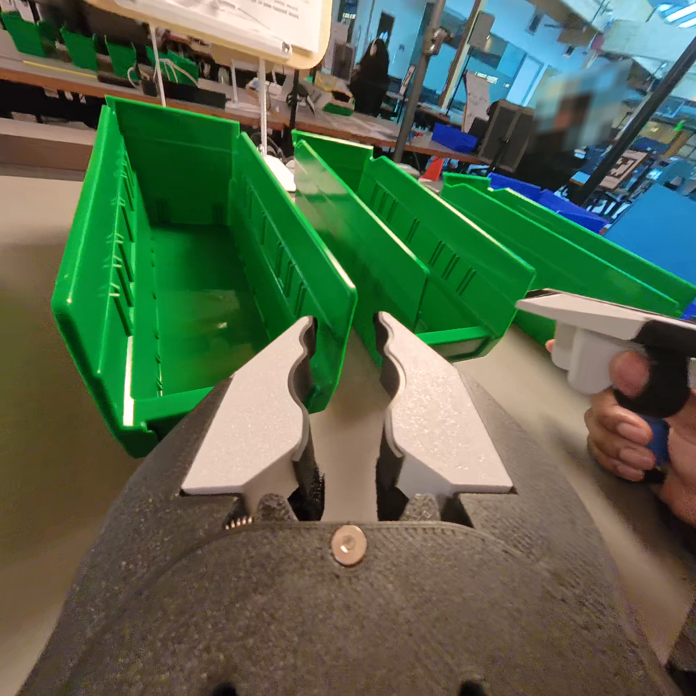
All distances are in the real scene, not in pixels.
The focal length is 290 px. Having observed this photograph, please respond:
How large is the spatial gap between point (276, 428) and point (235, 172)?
1.040 ft

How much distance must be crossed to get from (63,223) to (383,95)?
4127 mm

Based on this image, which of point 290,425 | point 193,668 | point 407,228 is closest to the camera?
point 193,668

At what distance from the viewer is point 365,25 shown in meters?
4.829

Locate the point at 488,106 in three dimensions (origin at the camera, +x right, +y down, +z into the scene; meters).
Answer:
(1.179, -2.036, 2.457)

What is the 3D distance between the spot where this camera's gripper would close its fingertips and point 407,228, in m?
0.207

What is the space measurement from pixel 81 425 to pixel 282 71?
2.151m

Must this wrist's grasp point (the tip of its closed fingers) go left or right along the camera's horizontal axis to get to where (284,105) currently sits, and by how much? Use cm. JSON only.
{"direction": "left", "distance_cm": 36.4}

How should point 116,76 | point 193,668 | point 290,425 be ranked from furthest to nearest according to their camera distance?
point 116,76
point 290,425
point 193,668

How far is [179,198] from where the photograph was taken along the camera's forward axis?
31.0 centimetres

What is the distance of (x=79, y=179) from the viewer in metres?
0.337

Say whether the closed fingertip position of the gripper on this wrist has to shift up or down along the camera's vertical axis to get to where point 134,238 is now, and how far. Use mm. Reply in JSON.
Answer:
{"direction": "up", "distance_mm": 60}

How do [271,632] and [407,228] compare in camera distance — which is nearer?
[271,632]

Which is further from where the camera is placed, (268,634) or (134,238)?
(134,238)

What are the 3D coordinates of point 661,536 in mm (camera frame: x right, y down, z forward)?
(218, 131, 203)

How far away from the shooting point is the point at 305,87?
1.710 metres

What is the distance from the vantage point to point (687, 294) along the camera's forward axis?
0.971 feet

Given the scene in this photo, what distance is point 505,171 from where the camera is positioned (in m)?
1.818

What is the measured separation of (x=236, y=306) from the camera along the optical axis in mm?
257

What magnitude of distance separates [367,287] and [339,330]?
11.1 cm

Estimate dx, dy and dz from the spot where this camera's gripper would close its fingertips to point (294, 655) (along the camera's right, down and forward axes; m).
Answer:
(-0.007, 0.058, -0.113)

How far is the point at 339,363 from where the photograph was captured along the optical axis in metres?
0.148

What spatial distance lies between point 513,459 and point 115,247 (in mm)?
193

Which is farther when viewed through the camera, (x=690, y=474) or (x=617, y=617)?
(x=690, y=474)

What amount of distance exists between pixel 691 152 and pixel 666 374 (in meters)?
6.685

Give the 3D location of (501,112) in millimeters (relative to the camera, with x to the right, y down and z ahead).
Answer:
(819, -1253, 1554)

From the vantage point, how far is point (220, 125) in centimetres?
28.4
